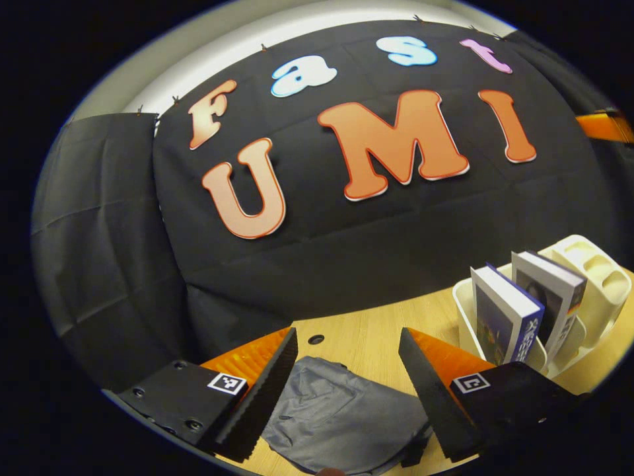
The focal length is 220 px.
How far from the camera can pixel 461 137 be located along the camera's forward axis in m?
0.413

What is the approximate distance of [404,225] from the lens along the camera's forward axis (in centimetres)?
55.0

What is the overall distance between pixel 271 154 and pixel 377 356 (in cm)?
71.4

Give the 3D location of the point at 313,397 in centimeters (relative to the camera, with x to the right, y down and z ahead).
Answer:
(-2.3, 37.6, 32.1)

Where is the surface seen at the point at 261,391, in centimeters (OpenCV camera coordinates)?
(-2.8, 7.8, 6.9)

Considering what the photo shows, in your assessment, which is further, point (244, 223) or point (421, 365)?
point (244, 223)

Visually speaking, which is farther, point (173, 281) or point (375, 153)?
point (173, 281)

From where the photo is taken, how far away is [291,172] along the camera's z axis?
605mm

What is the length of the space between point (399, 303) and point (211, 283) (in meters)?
0.750

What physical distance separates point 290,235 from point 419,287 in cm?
45.7

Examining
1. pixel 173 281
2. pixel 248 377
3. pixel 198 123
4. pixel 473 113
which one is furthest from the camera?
pixel 173 281

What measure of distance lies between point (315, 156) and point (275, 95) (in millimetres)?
300

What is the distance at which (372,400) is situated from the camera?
0.883 ft

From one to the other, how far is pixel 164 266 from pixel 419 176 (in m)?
1.056

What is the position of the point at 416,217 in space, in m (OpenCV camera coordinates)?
(0.270, -0.066, 0.528)

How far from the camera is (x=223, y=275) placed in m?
0.781

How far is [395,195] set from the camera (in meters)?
0.526

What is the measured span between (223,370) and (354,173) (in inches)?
21.81

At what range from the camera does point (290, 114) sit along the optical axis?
54.3 cm

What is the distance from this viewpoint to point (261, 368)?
0.285 feet

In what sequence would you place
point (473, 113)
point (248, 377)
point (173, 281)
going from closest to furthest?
point (248, 377) → point (473, 113) → point (173, 281)

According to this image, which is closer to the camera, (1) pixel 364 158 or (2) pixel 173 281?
(1) pixel 364 158

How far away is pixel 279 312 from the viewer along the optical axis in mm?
783
